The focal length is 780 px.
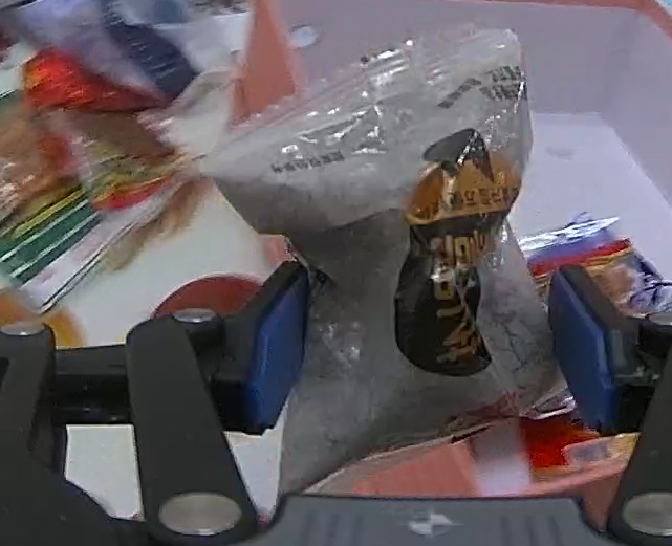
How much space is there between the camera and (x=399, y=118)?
0.136 m

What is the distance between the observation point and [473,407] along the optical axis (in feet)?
0.454

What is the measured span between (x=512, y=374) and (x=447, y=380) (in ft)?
0.040

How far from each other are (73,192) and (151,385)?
0.377 meters

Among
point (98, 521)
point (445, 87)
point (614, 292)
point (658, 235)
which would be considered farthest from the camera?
point (658, 235)

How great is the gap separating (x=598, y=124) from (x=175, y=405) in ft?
1.883

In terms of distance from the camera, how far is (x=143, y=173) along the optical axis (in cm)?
44.5

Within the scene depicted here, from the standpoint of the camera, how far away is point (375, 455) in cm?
14.1

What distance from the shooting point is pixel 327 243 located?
0.133m

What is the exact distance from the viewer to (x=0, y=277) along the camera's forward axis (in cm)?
39.5

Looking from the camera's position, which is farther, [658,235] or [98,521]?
[658,235]

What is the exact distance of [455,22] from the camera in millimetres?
500

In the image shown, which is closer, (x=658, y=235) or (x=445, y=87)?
(x=445, y=87)

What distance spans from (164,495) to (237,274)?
0.369m

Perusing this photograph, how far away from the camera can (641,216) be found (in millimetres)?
534

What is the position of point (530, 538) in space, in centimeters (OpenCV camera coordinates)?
(1.6, 2.4, 6.4)

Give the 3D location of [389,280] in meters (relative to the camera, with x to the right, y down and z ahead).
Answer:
(0.009, 0.001, 0.132)

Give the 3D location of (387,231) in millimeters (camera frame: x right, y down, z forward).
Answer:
(8, -7, 129)

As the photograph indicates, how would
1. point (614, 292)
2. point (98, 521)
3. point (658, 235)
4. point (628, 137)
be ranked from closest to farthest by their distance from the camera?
point (98, 521)
point (614, 292)
point (658, 235)
point (628, 137)

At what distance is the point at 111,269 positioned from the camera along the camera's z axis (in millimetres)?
419

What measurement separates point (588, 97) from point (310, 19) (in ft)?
0.818

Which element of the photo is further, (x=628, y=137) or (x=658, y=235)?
(x=628, y=137)
